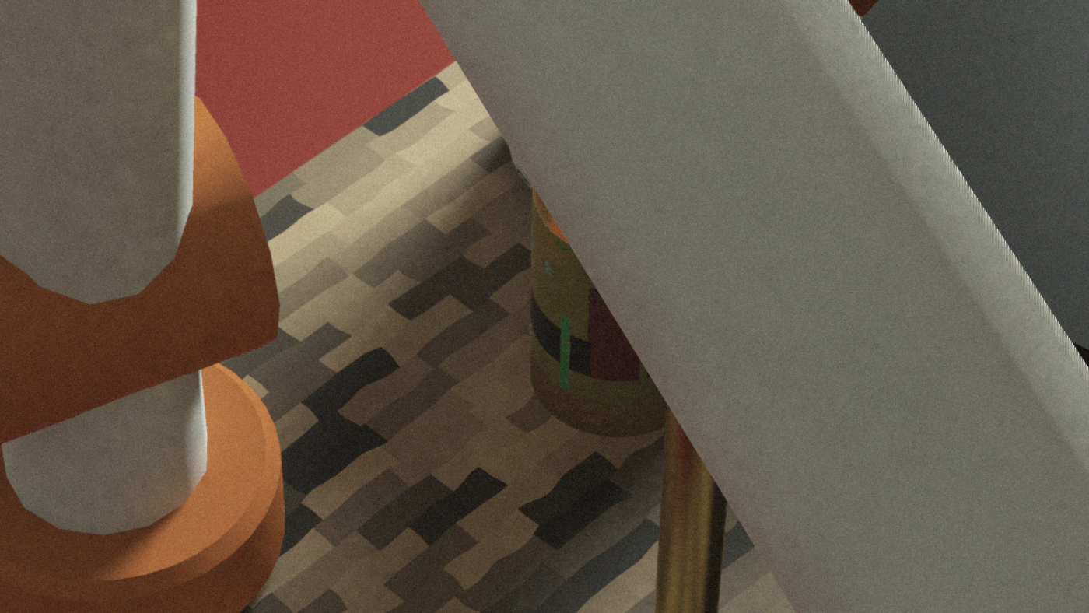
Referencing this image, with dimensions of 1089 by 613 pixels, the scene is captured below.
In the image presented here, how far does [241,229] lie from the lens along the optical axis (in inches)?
33.03

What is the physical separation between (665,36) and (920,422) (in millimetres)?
69

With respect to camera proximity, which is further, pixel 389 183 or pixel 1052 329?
pixel 389 183

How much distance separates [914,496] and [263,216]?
23.05 inches

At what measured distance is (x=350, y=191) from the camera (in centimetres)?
103.9

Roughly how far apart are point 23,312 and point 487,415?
195mm

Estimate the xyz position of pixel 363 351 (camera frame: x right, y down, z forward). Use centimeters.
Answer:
(-5.5, 1.4, 99.3)

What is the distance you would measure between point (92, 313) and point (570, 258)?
0.15 metres

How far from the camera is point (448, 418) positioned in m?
0.97

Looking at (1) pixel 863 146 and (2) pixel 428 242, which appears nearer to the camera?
(1) pixel 863 146

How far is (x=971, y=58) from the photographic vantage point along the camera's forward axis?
2.451 ft

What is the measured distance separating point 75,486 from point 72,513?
0.01 meters

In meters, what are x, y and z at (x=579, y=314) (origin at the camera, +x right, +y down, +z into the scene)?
(0.010, 0.002, 0.936)

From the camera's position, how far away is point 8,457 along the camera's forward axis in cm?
89.8

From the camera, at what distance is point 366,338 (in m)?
1.00

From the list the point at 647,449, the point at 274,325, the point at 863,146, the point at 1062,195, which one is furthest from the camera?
the point at 647,449

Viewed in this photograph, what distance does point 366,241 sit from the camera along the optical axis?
1024 mm

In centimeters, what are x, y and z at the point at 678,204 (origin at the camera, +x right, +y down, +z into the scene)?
(2.0, -1.5, 48.1)

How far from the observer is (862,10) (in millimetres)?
966

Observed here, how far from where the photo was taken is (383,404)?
3.209ft

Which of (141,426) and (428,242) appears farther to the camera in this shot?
(428,242)

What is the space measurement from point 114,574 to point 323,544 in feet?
0.24

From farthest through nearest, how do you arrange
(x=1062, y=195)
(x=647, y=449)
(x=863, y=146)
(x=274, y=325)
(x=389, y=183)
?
(x=389, y=183) > (x=647, y=449) > (x=274, y=325) > (x=1062, y=195) > (x=863, y=146)
